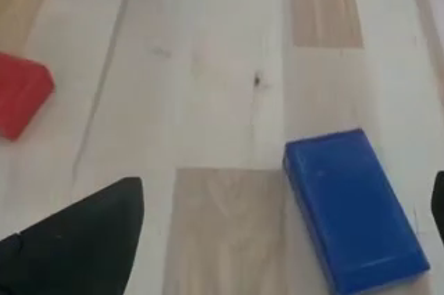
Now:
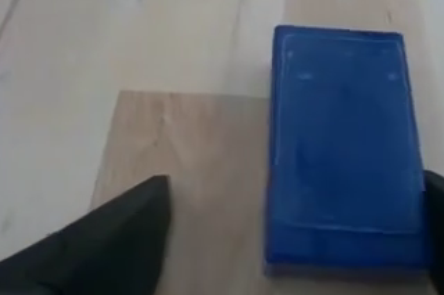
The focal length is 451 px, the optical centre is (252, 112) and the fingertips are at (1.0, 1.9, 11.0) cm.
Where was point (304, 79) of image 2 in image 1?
[320, 176]
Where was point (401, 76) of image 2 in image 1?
[373, 159]
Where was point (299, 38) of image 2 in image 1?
[306, 147]
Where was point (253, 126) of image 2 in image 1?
[267, 190]
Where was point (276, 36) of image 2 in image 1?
[290, 146]
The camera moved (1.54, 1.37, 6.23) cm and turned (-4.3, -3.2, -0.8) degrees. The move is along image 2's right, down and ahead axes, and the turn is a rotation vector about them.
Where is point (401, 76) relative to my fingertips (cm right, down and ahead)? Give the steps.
Same point in image 1: (373, 159)
Lens distortion: small
With the camera's turn undone = (373, 159) rotated by (4.3, 3.2, 0.8) degrees = (399, 127)
Parallax in y = 127 - 76 = 51 px
Pixels from centre = 127 - 112 = 15 px
Depth = (focal length · move down - pixels from centre · move ahead) / parallax = (451 · 1.37 - 15 · 6.23) / 51 = (617.87 - 93.45) / 51 = 524.42 / 51 = 10.3 cm
Right of the camera = (x - centre x) · depth / focal length = (401 - 252) · 10.3 / 451 = 3.4 cm
Down from the camera = (y - centre y) · depth / focal length = (76 - 112) · 10.3 / 451 = -0.8 cm
Offset = (right, down, depth) - fingertips = (3.4, -0.8, 10.3) - (1.0, 1.9, 11.0) = (2.4, -2.7, -0.7) cm
Between the fingers? no
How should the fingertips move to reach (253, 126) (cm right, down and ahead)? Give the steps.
Same point in image 1: (267, 190)
Lens distortion: small
With the camera's turn undone = (267, 190) rotated by (4.3, 3.2, 0.8) degrees = (291, 156)
Parallax in x = 291 - 253 = 38 px
Pixels from centre = 291 - 252 = 39 px
Depth = (focal length · move right - pixels from centre · move ahead) / parallax = (451 · 1.54 - 39 · 6.23) / 38 = (694.54 - 242.97) / 38 = 451.57 / 38 = 11.9 cm
Right of the camera = (x - centre x) · depth / focal length = (253 - 252) · 11.9 / 451 = 0.0 cm
Down from the camera = (y - centre y) · depth / focal length = (126 - 112) · 11.9 / 451 = 0.4 cm
Offset = (right, down, depth) - fingertips = (0.0, 0.4, 11.9) - (1.0, 1.9, 11.0) = (-1.0, -1.5, 0.9) cm
Between the fingers? maybe
